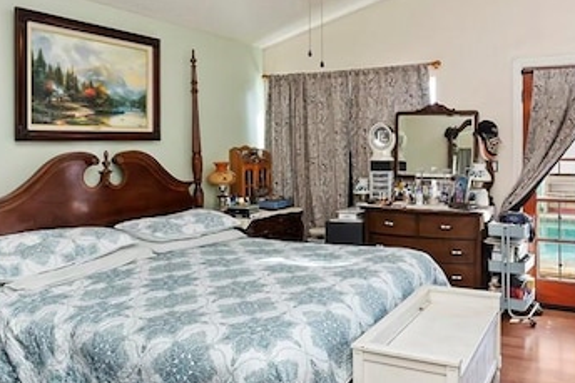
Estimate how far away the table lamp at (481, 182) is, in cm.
444.9
